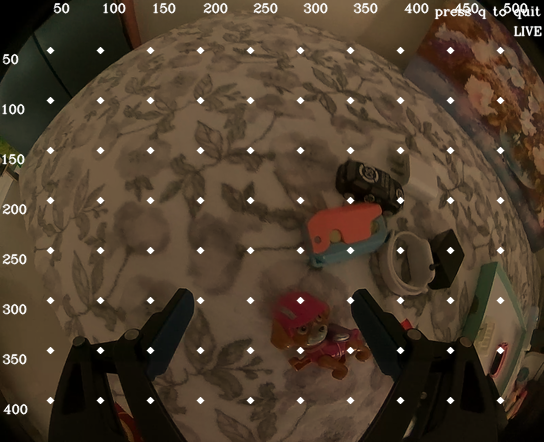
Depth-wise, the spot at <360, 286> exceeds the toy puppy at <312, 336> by forty-five millimetres.
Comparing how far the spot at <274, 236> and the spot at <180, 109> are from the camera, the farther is the spot at <180, 109>.
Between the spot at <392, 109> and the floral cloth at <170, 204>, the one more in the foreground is the floral cloth at <170, 204>.
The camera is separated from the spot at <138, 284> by one hundred forty-nine millimetres.
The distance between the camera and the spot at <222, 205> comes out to one hundred seventy-one millimetres.
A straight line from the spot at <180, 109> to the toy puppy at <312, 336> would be two hundred sixty-one millimetres long.
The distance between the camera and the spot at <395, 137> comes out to two hundred seven millimetres.
